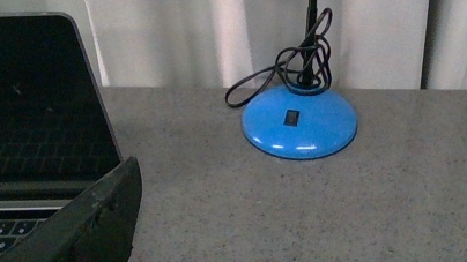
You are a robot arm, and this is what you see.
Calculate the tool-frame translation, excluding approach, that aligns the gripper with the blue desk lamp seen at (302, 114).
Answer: 1.2 centimeters right; 24.2 centimeters down
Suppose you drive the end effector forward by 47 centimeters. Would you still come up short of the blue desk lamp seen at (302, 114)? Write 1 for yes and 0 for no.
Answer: 0
